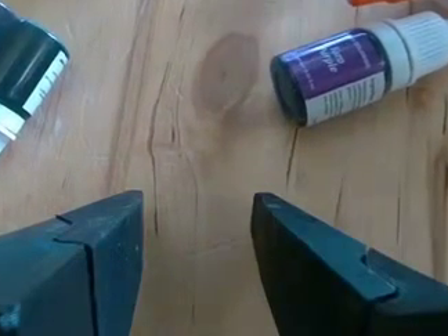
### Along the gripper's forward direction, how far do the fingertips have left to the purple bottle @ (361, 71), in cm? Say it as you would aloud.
one centimetre

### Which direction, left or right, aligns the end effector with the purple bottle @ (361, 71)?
right

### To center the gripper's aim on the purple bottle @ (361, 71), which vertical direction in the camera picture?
up

